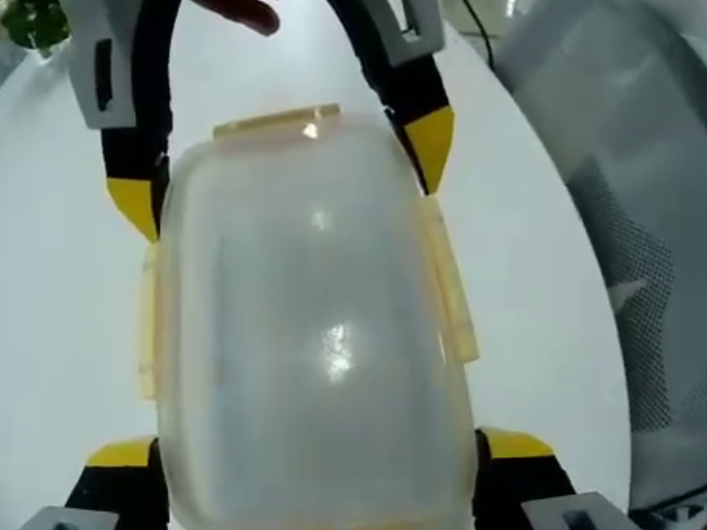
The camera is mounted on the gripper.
**Camera-wise, the spot at pixel (281, 36) or the spot at pixel (131, 37), which is closer?**
the spot at pixel (131, 37)

**How far back from the spot at pixel (167, 130) is the spot at pixel (114, 222) along the optical axis (cm)? Round it.**
10 centimetres

**Of the two, the spot at pixel (538, 177) and the spot at pixel (137, 447), which is closest to the camera?**
the spot at pixel (137, 447)

